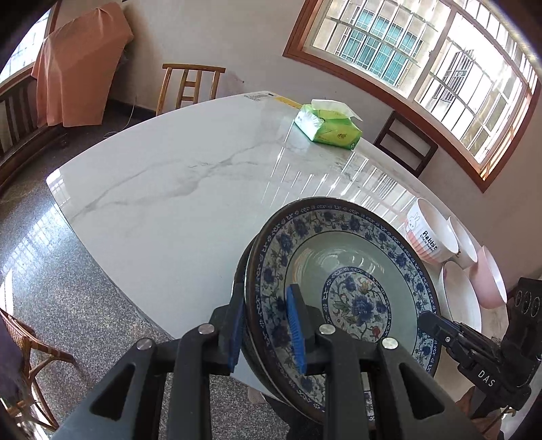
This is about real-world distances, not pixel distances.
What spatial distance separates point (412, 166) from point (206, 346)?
1.336 m

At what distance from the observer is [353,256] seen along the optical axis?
0.584ft

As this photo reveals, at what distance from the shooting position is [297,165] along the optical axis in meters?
0.322

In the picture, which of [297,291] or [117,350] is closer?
[297,291]

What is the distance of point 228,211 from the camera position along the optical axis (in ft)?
0.720

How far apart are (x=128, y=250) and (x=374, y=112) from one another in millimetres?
1226

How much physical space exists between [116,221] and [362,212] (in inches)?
9.83

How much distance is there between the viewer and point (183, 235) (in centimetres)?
18.5

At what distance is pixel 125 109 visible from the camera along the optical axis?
1467 millimetres

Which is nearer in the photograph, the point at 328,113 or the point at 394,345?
the point at 394,345

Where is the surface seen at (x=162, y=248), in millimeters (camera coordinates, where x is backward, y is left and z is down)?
(-171, 95, 13)

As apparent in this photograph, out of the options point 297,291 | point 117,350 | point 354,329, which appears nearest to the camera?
point 297,291

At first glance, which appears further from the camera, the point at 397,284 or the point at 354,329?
the point at 397,284

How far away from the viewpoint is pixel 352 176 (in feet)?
1.192

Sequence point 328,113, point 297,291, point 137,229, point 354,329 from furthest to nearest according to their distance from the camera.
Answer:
point 328,113 > point 137,229 > point 354,329 > point 297,291

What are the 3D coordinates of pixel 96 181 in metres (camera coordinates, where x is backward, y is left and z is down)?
(-0.187, 0.214, -0.066)

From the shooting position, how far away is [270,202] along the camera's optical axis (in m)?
0.247

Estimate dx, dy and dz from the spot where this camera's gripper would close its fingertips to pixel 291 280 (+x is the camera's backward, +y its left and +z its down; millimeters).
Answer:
(-13, -17, -2)

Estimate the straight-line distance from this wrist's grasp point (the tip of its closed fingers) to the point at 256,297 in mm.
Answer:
23

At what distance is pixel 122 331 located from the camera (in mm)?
614

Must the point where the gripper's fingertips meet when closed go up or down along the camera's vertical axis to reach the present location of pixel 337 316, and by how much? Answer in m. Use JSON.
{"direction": "down", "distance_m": 0.028}

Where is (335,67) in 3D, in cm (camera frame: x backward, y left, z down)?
(-80.6, -36.7, -90.0)

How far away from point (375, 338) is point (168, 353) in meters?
0.156

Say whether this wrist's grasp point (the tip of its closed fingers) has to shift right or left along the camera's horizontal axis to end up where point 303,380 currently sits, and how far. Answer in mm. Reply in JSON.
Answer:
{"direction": "right", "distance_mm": 20}

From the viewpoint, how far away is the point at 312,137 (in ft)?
1.302

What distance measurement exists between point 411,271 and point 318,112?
0.366m

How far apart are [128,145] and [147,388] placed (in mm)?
319
